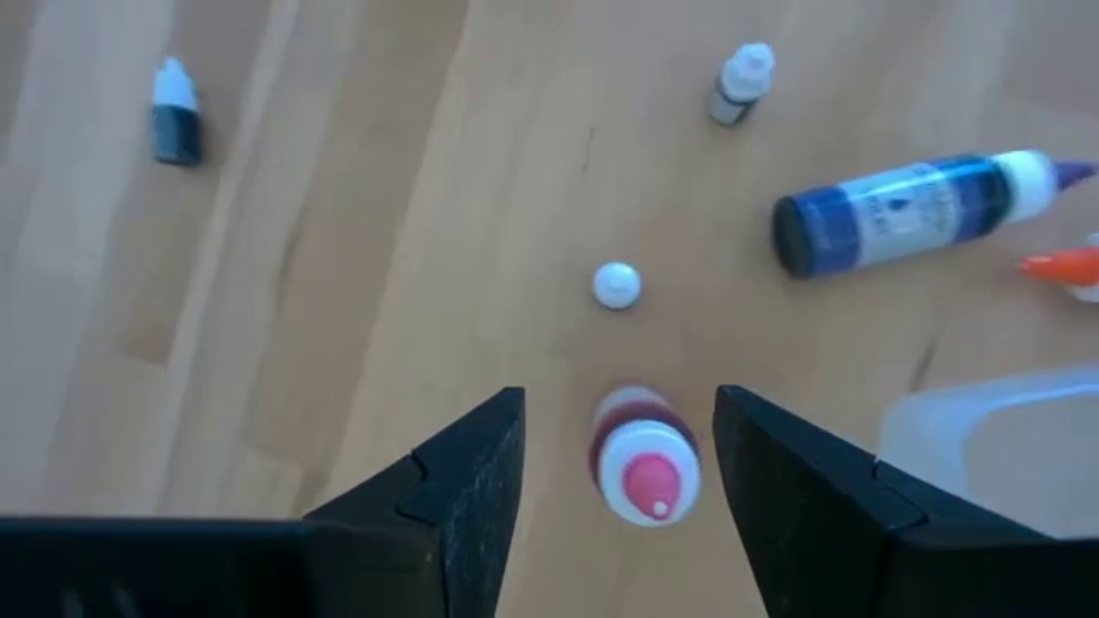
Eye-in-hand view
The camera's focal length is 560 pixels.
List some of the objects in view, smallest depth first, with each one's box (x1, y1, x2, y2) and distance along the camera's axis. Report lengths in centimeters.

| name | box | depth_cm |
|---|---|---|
| bottle with pink cap | [589, 385, 701, 527] | 15.0 |
| blue glue bottle | [773, 151, 1097, 278] | 20.7 |
| small white cap | [991, 149, 1058, 223] | 20.8 |
| small white cap | [720, 41, 774, 101] | 21.1 |
| small white dropper bottle | [709, 43, 774, 125] | 21.2 |
| small white cap | [592, 263, 642, 309] | 21.4 |
| translucent plastic container | [879, 366, 1099, 537] | 23.3 |
| blue glue bottle | [151, 57, 203, 167] | 25.1 |
| small white cap | [153, 57, 199, 112] | 25.3 |

